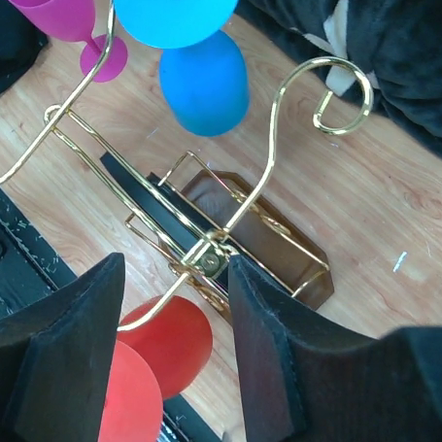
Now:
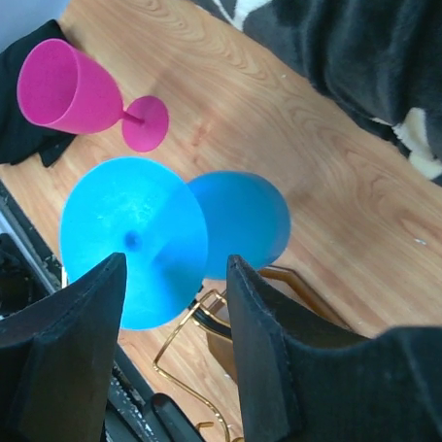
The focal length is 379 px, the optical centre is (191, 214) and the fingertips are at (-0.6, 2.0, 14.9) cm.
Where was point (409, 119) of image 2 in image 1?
[336, 12]
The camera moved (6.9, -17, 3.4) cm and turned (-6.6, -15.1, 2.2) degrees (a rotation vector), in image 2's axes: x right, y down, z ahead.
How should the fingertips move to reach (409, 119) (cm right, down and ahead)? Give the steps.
In image 1: (336, 12)
Lens distortion: small
With the camera's turn undone = (336, 12) rotated by (6.6, 15.1, -2.2) degrees = (474, -97)
Shift in y = -97 - 119 = -216 px
Pixels from centre = -97 - 214 = -311 px
Depth = (focal length * move down - pixels from centre * move ahead) / shift = (379 * (-17) - (-311) * 3.4) / (-216) = (-6443 - (-1057.4)) / (-216) = -5385.6 / (-216) = 24.9 cm
Right of the camera ≈ 14.5 cm
Down from the camera ≈ -6.3 cm
Offset = (right, down, depth) - fingertips = (14.5, -6.3, 24.9) - (-0.6, 2.0, 14.9) = (15.1, -8.3, 10.0) cm
Between the fingers? no
